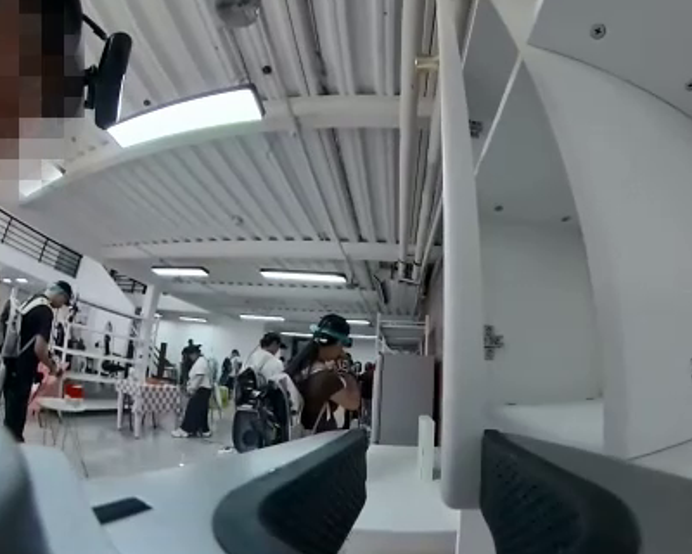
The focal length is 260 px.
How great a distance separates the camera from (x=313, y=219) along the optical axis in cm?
304.0

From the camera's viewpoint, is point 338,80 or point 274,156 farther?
point 274,156

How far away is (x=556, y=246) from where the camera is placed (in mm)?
347

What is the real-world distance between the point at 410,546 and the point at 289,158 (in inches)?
100.53

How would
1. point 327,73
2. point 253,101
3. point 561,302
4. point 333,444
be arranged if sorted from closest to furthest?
1. point 333,444
2. point 561,302
3. point 253,101
4. point 327,73

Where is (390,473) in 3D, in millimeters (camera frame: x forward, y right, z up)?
(1214, 189, -1089)

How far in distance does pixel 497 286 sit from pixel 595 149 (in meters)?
0.27

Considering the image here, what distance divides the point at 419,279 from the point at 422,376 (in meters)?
1.29

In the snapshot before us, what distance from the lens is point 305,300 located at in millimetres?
4362

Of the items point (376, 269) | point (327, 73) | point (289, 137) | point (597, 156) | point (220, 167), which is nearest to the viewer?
point (597, 156)

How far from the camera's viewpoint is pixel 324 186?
2452 millimetres

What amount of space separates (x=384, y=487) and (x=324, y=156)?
7.433 ft

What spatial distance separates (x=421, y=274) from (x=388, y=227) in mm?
667

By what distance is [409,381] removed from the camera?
223.2 cm

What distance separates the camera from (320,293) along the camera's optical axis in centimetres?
425.0

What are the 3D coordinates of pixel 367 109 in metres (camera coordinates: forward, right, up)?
(1.466, 0.082, 0.993)

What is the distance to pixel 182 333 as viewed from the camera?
188.56 inches

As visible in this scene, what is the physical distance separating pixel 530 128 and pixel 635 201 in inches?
7.75

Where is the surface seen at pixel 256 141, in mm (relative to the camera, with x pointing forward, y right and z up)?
(2026, -728, 1054)

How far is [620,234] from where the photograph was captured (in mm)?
80

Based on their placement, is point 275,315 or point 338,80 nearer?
point 338,80

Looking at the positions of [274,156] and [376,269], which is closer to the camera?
[274,156]

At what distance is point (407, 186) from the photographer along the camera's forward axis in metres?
1.70
